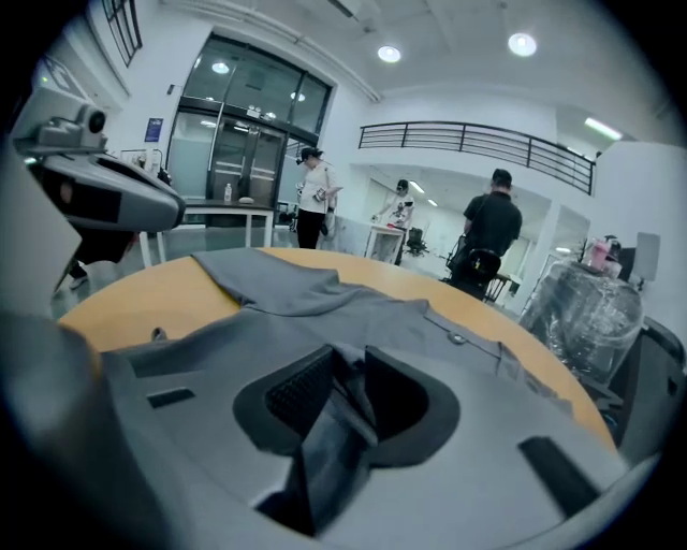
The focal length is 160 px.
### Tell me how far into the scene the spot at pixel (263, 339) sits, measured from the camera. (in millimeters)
about 158 mm

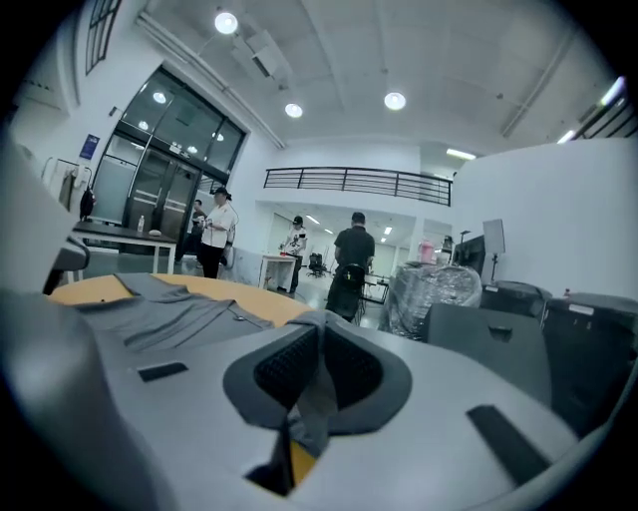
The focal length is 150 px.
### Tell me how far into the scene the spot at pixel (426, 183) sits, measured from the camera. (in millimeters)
about 3430 mm

